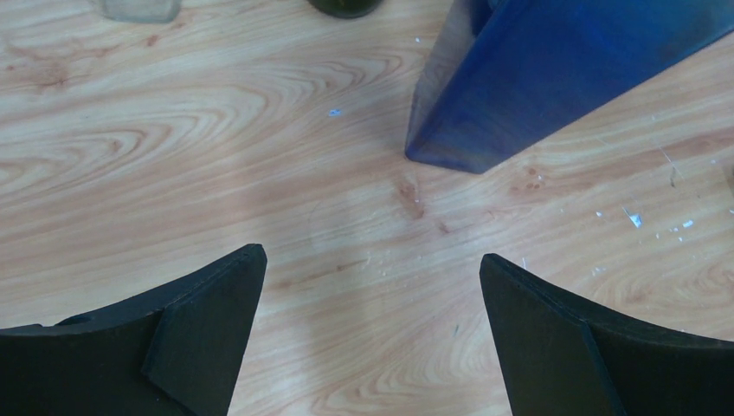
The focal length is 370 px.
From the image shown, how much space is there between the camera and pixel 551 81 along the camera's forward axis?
13.1 centimetres

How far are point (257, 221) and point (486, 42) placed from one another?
184mm

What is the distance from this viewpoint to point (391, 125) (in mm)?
265

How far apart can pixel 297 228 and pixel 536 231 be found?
168 mm

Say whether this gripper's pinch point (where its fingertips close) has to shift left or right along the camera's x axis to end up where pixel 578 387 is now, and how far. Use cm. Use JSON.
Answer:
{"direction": "right", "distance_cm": 4.4}

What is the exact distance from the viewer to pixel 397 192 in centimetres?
26.0

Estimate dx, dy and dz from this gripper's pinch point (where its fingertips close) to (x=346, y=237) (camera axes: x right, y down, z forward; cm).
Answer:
(-1.8, -0.1, 10.5)

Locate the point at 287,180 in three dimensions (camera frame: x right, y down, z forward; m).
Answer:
(-0.058, -0.021, 0.255)

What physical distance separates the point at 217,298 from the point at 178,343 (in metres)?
0.021

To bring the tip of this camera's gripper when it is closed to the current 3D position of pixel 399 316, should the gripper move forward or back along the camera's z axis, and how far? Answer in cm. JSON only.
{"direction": "forward", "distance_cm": 10.2}

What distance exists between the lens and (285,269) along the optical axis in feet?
0.815

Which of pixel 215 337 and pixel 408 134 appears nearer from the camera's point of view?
pixel 215 337

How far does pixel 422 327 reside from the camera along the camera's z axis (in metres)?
0.251

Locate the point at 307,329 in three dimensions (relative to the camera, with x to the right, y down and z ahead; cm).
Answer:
(-4.3, 7.7, 24.5)

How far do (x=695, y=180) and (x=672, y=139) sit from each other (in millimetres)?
35

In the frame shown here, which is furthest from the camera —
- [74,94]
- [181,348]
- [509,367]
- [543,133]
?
[74,94]

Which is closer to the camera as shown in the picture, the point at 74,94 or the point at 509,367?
the point at 509,367

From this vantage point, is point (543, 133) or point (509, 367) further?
point (543, 133)

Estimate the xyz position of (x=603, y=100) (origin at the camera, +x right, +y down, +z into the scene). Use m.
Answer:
(0.084, -0.041, 0.135)

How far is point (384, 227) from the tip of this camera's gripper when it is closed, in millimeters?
108

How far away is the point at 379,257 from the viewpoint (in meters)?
0.254

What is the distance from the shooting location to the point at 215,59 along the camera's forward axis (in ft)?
0.853

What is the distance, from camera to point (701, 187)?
0.917 feet

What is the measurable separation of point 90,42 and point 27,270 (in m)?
0.157

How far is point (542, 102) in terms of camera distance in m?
0.146

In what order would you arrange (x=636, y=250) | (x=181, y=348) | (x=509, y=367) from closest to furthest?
(x=181, y=348) < (x=509, y=367) < (x=636, y=250)

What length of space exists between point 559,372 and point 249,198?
8.40 inches
